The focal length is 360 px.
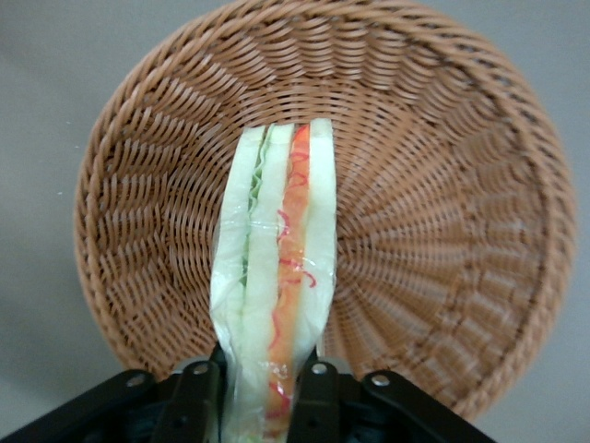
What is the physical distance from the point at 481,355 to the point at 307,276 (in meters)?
0.161

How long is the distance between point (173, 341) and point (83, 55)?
20.8 cm

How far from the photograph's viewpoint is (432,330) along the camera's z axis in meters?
0.259

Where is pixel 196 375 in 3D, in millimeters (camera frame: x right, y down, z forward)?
(-32, 47, 114)

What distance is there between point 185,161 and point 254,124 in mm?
55

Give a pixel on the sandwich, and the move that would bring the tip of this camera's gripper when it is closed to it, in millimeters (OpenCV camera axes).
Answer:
[275,268], offset (3, -36, -25)

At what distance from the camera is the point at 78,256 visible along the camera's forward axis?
0.726 feet

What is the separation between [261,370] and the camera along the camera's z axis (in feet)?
0.417

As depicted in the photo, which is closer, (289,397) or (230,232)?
(289,397)

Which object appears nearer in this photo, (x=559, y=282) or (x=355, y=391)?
(x=355, y=391)

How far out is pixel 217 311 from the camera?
0.440 ft

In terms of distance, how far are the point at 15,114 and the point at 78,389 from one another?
0.753 feet

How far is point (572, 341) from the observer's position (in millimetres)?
274

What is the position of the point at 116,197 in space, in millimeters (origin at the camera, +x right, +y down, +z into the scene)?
(-113, -18, 222)

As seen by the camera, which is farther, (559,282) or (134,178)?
(134,178)

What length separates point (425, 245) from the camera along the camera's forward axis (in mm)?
244

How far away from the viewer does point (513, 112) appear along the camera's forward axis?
181mm

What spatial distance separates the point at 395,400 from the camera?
100mm
